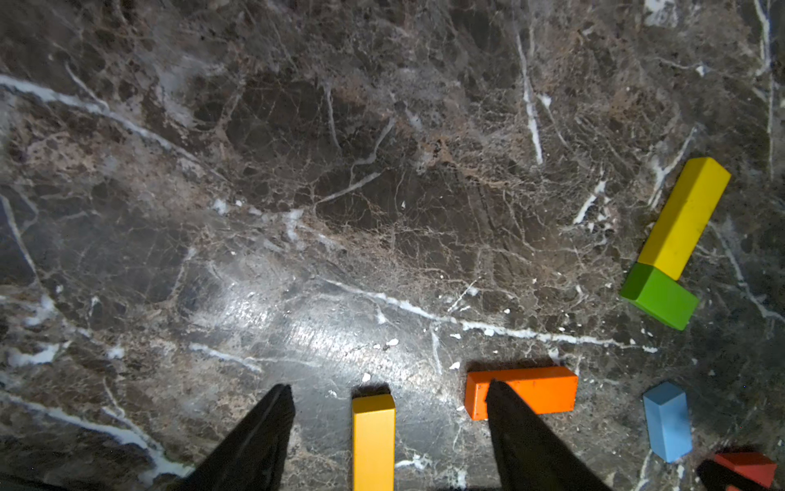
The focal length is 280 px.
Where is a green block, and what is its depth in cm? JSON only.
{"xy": [655, 293], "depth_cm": 22.0}
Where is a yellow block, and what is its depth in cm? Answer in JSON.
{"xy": [701, 183], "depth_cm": 21.6}
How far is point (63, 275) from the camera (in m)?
0.157
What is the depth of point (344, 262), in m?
0.186
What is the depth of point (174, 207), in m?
0.163
